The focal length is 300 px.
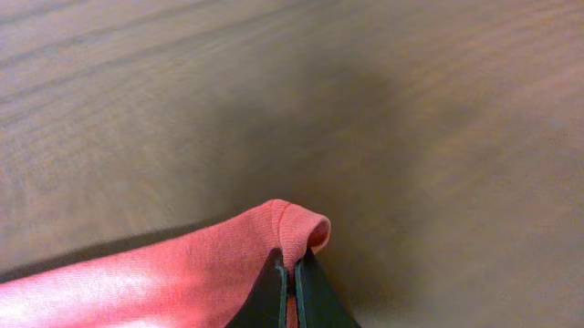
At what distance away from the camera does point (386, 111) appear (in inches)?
4.56

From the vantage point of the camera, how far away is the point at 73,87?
12.9 centimetres

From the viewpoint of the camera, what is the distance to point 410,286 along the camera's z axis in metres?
0.11

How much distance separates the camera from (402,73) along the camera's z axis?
0.12 m

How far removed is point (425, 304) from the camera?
0.343 feet

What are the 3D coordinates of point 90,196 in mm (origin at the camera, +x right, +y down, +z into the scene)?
(-81, 14, 120)

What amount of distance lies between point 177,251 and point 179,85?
2.66 inches

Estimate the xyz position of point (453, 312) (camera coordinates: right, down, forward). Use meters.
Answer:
(0.058, 0.053, 0.103)

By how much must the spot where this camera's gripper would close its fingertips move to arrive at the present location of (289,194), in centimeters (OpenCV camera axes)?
(0.0, -2.3, 1.8)

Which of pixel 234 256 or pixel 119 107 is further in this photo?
pixel 119 107

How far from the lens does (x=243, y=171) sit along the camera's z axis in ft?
0.38

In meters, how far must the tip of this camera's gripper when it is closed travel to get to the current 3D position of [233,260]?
0.02

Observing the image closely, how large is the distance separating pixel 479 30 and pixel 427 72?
0.03 m

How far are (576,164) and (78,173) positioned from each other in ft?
0.63

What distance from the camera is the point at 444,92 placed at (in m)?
0.12

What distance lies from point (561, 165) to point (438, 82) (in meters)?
0.05

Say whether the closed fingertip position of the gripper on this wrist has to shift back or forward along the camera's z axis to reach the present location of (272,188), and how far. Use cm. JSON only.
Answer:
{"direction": "forward", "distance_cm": 1.9}

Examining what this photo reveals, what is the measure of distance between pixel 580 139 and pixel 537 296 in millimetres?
59

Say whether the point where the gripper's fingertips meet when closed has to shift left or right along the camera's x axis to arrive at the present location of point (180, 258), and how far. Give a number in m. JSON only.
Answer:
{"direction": "left", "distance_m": 0.039}

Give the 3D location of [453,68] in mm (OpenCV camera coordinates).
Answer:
(65, -37, 116)

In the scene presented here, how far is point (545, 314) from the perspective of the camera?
101 mm

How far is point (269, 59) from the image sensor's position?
0.12 m

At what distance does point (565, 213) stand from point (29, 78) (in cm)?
22.4
